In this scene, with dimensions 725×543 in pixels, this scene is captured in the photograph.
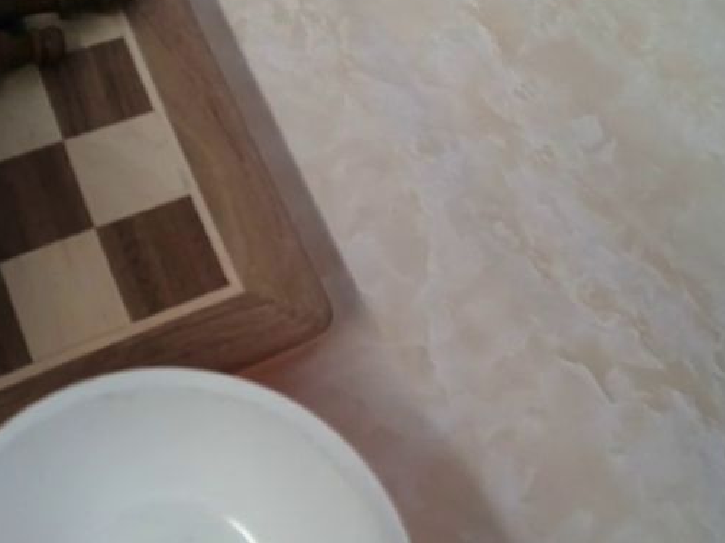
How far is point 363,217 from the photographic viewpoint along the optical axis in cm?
25.8

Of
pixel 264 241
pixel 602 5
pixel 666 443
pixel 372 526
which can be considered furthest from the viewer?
pixel 602 5

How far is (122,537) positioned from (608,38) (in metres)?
0.281

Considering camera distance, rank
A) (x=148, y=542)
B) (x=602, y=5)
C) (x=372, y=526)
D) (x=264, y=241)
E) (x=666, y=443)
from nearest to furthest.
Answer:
(x=372, y=526)
(x=148, y=542)
(x=264, y=241)
(x=666, y=443)
(x=602, y=5)

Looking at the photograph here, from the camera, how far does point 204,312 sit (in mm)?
208

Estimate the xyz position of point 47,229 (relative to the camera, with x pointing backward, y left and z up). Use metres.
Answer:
(-0.204, 0.091, 0.012)

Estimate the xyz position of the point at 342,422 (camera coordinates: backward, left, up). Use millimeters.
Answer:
(-233, 7, -48)

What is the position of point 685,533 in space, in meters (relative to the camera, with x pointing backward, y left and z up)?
(-0.249, -0.118, -0.096)

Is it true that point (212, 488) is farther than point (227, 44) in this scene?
No

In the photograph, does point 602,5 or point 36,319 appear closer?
point 36,319

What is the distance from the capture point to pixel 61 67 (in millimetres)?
221

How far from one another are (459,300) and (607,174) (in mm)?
89

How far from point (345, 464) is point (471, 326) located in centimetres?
9.4

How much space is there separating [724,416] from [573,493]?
0.075 meters

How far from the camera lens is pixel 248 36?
10.64 inches

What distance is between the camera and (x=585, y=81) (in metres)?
0.304

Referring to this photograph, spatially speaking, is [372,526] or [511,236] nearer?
[372,526]

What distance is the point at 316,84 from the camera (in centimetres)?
27.0

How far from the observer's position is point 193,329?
0.676 ft

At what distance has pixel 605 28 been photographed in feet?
1.042

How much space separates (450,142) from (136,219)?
0.405 ft

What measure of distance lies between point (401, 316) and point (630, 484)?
0.103 m

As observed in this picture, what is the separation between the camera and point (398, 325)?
0.815 feet
